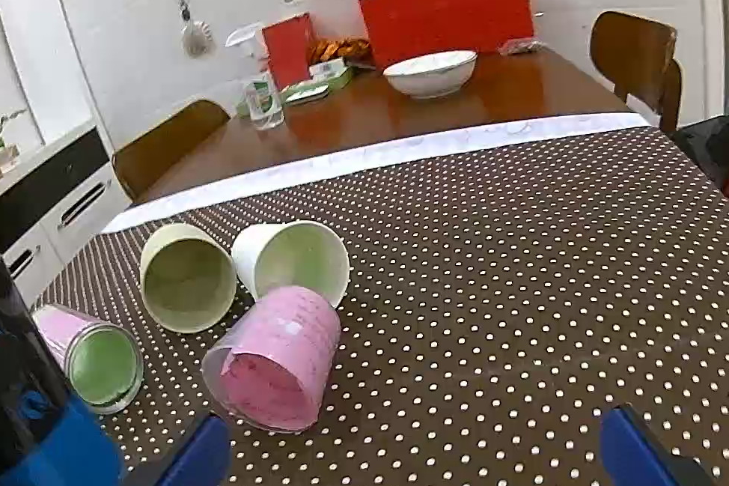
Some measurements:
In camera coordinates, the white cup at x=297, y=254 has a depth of thirty-three centimetres.
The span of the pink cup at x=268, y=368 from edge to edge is six centimetres.
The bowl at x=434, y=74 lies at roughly seventy-two centimetres from the camera.
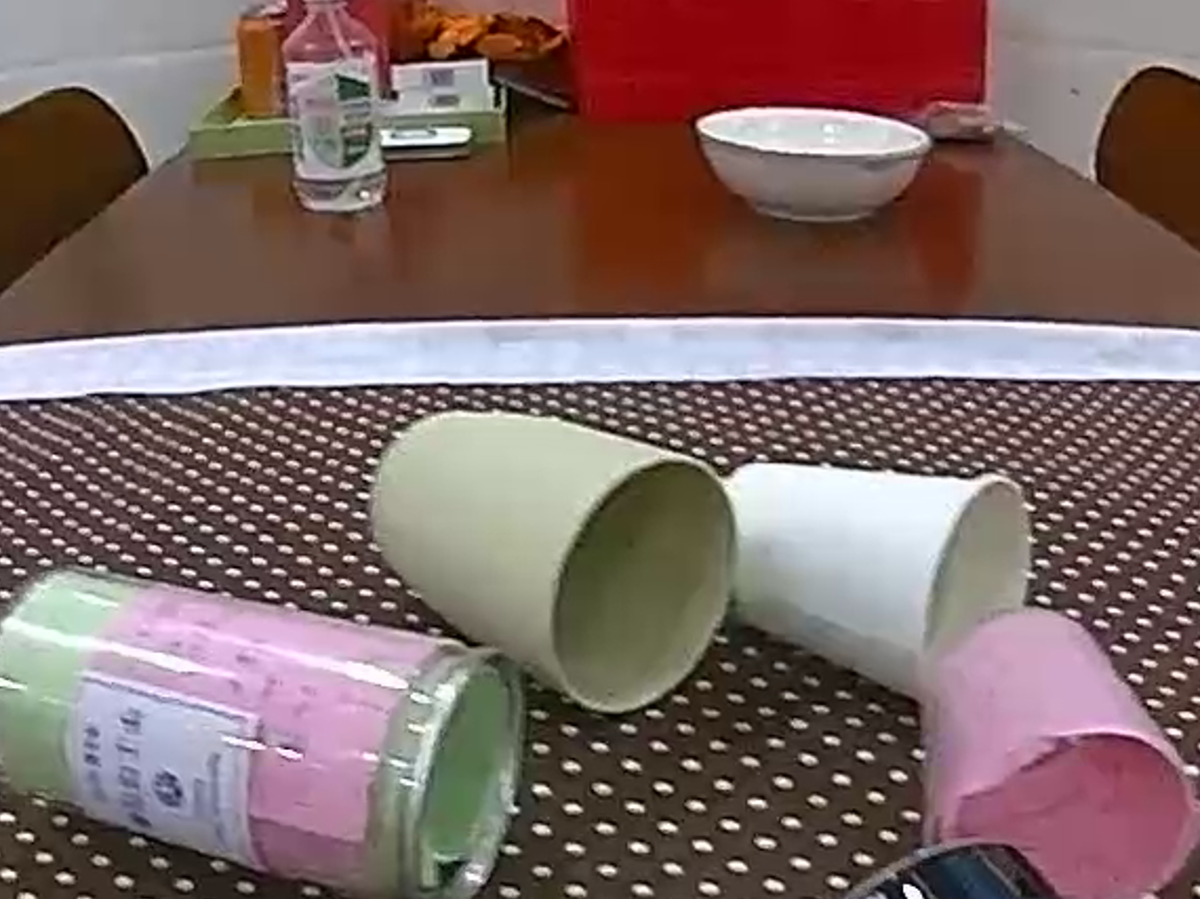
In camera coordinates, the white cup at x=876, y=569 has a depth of thirty-six centimetres.
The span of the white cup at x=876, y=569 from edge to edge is six centimetres.
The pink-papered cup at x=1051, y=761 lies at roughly twenty-eight centimetres from the camera.
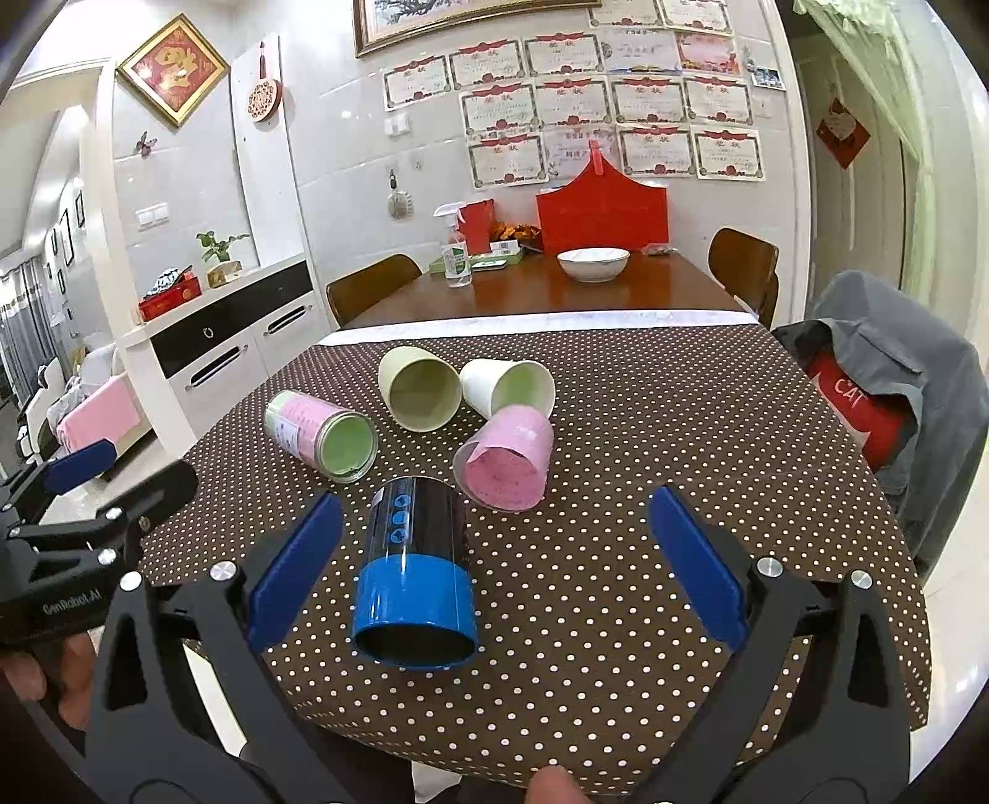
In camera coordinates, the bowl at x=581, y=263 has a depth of eighty centimetres.
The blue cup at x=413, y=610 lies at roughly fifteen centimetres from the camera.
